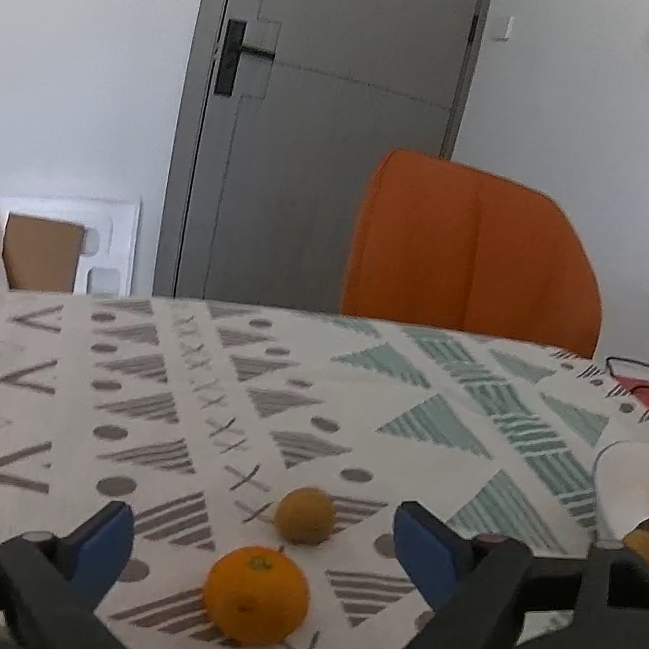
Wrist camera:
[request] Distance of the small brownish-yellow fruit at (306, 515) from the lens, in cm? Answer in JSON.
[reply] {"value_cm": 23.4}
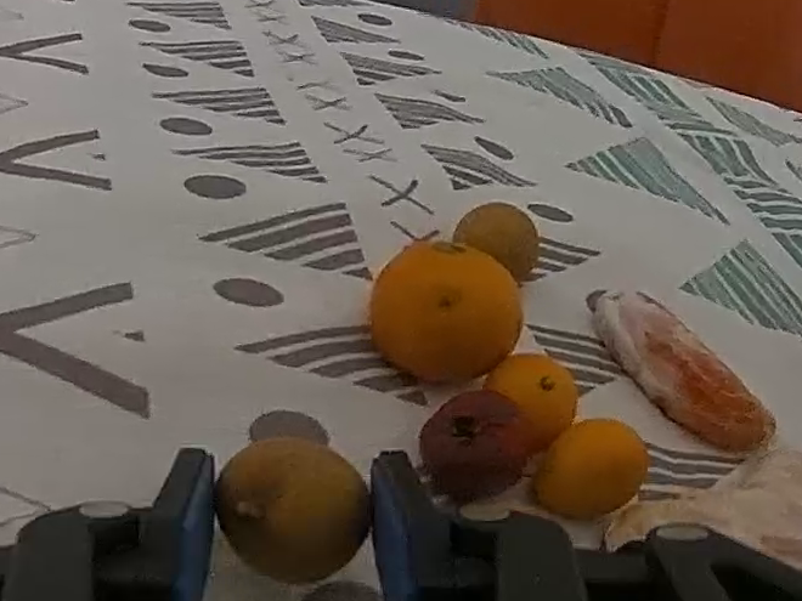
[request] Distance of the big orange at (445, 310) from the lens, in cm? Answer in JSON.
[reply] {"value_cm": 21.4}
